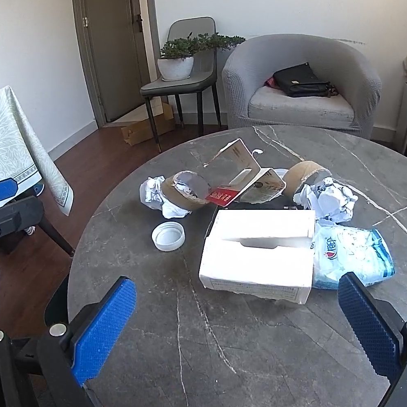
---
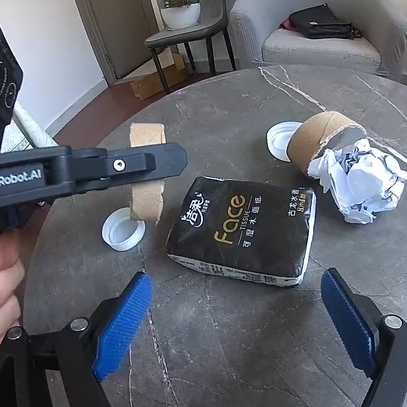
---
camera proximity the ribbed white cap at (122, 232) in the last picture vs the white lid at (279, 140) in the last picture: ribbed white cap
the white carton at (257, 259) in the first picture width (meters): 0.075
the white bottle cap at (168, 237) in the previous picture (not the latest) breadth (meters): 0.033
